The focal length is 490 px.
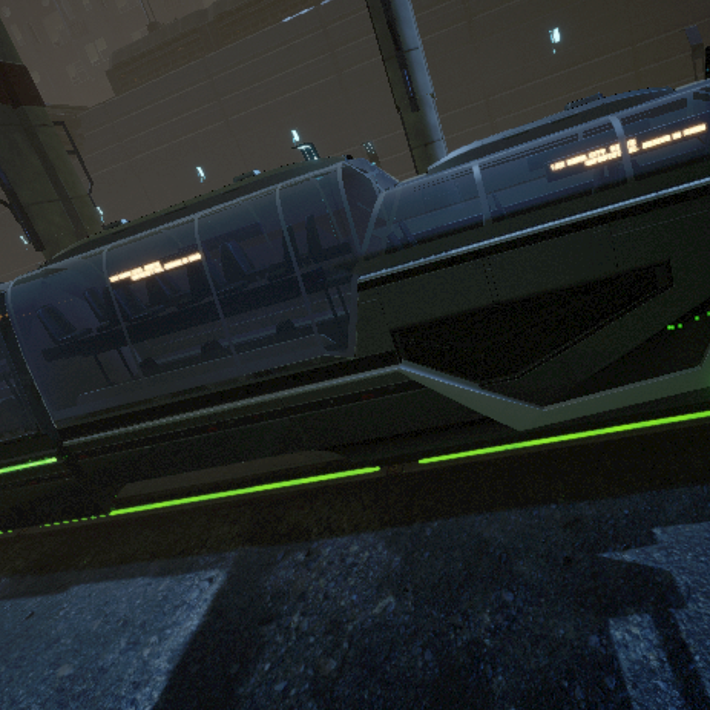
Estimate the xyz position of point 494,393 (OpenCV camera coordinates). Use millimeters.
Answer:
(2124, 568, 7358)

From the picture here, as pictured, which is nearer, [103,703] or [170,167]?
[103,703]

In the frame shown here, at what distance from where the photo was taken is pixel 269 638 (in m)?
7.41

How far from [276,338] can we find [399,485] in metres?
3.76

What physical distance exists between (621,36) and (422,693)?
2388 cm

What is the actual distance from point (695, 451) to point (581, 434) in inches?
67.7

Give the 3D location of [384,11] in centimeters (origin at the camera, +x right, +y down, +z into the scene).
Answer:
(56, -645, 894)

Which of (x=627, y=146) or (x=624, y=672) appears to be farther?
(x=627, y=146)

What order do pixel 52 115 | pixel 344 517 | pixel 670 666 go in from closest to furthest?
pixel 670 666
pixel 344 517
pixel 52 115

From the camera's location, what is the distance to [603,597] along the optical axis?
241 inches

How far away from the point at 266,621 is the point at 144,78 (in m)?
26.0

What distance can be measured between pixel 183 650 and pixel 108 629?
1947 millimetres

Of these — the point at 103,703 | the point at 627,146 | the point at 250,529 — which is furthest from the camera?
the point at 250,529

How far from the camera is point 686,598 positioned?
573 centimetres

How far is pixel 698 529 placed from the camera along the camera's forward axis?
648 centimetres

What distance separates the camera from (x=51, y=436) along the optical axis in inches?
386

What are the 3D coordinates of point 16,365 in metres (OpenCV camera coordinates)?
(-6.29, 0.18, 9.44)

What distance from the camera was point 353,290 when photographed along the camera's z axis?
23.7 feet

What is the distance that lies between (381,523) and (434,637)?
99.6 inches

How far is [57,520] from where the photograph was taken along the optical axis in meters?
11.1

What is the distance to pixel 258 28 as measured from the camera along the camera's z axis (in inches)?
879

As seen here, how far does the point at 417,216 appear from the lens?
2389cm

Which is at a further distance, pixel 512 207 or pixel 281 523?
pixel 281 523
